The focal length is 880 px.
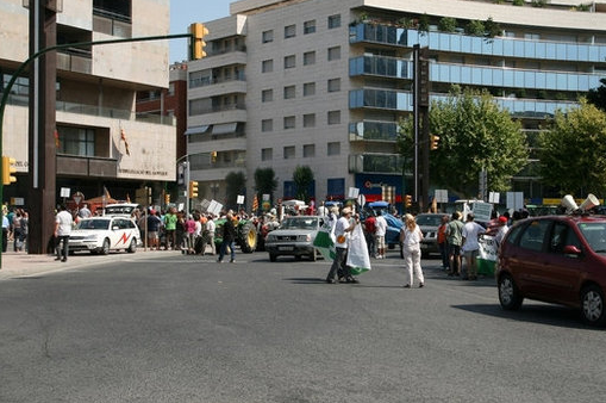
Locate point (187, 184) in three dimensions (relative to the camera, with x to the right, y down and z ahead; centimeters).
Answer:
(-572, -86, 4369)

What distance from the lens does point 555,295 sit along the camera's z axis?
1365cm

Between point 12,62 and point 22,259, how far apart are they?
22.9 metres

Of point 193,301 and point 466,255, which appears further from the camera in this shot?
point 466,255

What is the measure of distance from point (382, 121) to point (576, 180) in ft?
57.2

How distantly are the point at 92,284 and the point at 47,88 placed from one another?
56.9 ft

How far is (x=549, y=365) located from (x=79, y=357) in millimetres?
5086

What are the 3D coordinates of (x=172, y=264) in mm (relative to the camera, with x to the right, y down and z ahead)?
(-4369, 2083, 29516)

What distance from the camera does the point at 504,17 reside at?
78164 millimetres

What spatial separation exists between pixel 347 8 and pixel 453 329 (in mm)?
63678

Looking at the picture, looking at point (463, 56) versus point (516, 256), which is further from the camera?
point (463, 56)

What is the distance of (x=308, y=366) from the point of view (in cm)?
902

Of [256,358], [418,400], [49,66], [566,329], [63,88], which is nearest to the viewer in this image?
[418,400]

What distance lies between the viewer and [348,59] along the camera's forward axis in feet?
241

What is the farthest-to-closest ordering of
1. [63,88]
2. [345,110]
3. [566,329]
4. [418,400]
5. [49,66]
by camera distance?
[345,110], [63,88], [49,66], [566,329], [418,400]

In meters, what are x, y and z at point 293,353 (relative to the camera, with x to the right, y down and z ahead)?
(-0.10, 1.70, 9.89)

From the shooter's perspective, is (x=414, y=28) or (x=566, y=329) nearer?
(x=566, y=329)

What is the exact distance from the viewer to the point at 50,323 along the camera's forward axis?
1290 cm

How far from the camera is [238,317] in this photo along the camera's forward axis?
526 inches

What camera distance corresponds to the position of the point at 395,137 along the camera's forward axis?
2893 inches

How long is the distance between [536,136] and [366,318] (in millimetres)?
67181

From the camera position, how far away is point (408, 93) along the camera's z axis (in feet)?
242

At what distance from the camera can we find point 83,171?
5541cm
